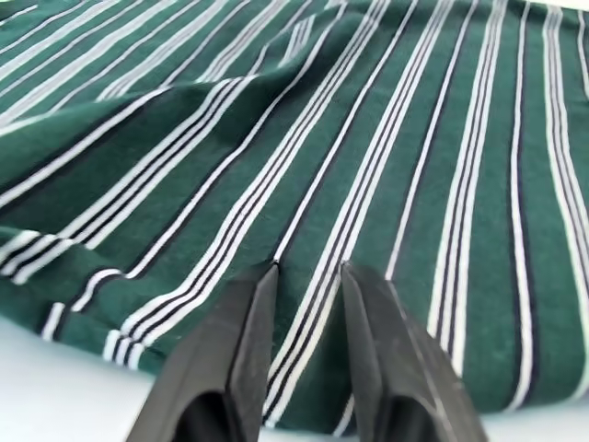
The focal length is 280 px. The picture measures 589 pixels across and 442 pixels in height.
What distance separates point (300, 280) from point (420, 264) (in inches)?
1.66

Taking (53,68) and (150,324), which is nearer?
(150,324)

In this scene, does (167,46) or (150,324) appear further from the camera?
(167,46)

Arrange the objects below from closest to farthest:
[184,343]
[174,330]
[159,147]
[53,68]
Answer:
[184,343] → [174,330] → [159,147] → [53,68]

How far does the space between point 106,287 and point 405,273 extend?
100 mm

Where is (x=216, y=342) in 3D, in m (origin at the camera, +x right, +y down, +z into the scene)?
(-0.018, 0.022, 0.060)

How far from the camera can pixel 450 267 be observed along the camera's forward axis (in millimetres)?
97

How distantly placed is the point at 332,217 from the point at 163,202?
6.7 centimetres

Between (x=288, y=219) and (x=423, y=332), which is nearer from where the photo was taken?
(x=423, y=332)

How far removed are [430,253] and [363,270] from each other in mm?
31

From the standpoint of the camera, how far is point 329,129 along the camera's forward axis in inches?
5.12

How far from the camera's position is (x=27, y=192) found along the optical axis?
0.323 feet

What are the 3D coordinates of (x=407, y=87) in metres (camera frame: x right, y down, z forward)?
(0.055, -0.079, 0.145)

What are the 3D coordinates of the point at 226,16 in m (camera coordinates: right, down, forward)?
(-0.053, -0.160, 0.200)

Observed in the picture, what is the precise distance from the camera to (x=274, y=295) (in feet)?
0.29

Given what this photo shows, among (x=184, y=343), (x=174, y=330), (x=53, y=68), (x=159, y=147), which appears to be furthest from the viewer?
(x=53, y=68)

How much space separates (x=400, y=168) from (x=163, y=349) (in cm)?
11.1

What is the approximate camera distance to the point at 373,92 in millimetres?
144

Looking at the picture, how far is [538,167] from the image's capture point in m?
0.12

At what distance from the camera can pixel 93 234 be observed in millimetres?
101

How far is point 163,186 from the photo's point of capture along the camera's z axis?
0.11 metres

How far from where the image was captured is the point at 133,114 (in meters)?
0.12

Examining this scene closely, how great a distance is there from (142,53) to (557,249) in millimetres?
246
